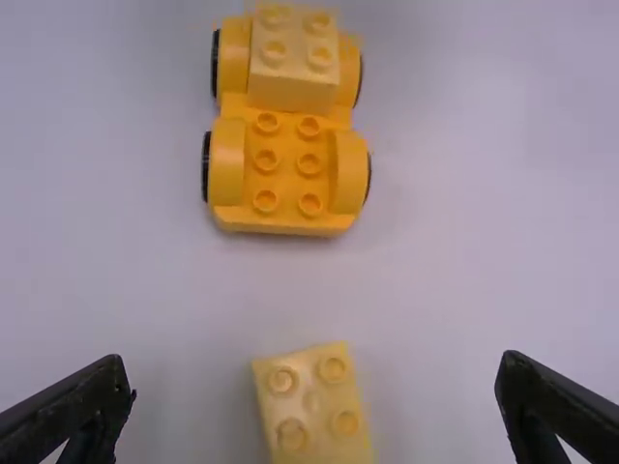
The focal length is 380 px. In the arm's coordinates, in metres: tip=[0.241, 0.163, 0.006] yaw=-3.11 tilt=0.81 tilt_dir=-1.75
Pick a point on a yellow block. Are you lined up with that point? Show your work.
Yellow block: at (308, 391)
Spot straight below the gripper: (295, 374)
Gap right in the picture: about 0.004 m
Gap up in the picture: about -0.005 m
Picture right, in the arm's axes = (cos(yaw), sin(yaw)) = (cos(-3.11), sin(-3.11)) = (-1.000, -0.032)
Picture up, in the arm's axes = (-sin(yaw), cos(yaw)) = (0.032, -1.000)
Move = gap right * picture right + gap up * picture up = 0.004 * (-1.000, -0.032) + (-0.005) * (0.032, -1.000) = (-0.004, 0.005) m
New position = tip + move = (0.241, 0.163) + (-0.004, 0.005) = (0.237, 0.168) m
Length of the move = sqrt((-0.004)^2 + 0.005^2) = 0.006 m
Lined up (within 0.02 m)? 0.006 < 0.02, so yes
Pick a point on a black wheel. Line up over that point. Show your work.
Black wheel: at (207, 135)
Spot straight below the gripper: (295, 374)
Gap right in the picture: about -0.033 m
Gap up in the picture: about 0.079 m
Picture right, in the arm's axes = (cos(yaw), sin(yaw)) = (cos(-3.11), sin(-3.11)) = (-1.000, -0.032)
Picture up, in the arm's axes = (-sin(yaw), cos(yaw)) = (0.032, -1.000)
Move = gap right * picture right + gap up * picture up = -0.033 * (-1.000, -0.032) + 0.079 * (0.032, -1.000) = (0.036, -0.078) m
New position = tip + move = (0.241, 0.163) + (0.036, -0.078) = (0.277, 0.085) m
Length of the move = sqrt(0.036^2 + (-0.078)^2) = 0.086 m
Lined up before the move (within 0.02 m)? 0.086 >= 0.02, so no
